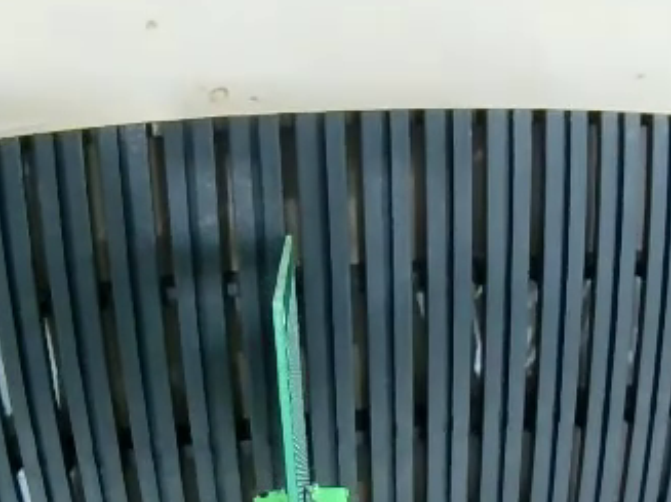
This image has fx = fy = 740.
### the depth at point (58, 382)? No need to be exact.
18 cm.

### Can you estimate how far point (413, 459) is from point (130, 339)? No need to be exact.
Roughly 8 cm.

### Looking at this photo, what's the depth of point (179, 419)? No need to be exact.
Maybe 19 cm.

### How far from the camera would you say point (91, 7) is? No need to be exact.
I'd say 18 cm.

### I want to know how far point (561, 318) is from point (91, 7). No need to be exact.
Looks like 15 cm.

